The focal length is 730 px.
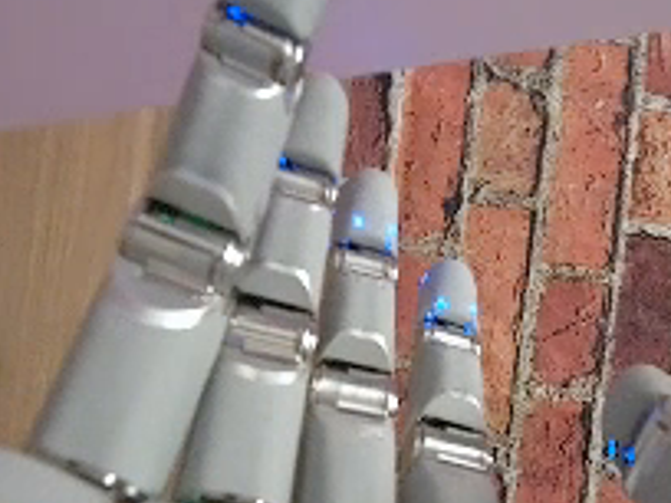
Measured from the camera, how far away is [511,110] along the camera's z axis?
65.0cm

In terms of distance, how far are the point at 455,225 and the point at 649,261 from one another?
17.1 cm

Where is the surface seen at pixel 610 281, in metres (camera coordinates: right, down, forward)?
(0.239, 0.023, 0.610)

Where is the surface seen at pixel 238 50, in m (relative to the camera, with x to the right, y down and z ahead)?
(-0.012, -0.024, 0.108)

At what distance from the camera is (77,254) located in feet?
0.97

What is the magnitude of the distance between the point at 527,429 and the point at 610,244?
16.4cm

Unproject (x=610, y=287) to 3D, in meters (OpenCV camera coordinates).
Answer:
(0.239, 0.028, 0.609)

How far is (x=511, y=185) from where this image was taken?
641 millimetres

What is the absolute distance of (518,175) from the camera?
64.1cm

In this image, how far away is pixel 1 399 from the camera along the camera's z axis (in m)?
0.26

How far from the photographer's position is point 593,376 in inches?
23.71

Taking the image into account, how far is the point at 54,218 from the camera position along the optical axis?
28.3cm

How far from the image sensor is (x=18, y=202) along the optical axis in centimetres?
26.4

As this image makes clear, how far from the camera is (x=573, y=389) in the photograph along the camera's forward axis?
60.4cm
